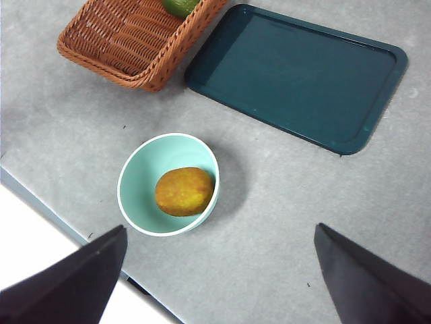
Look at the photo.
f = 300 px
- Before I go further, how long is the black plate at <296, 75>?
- It comes to about 27.2cm.
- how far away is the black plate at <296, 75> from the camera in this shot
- Roughly 41.2cm.
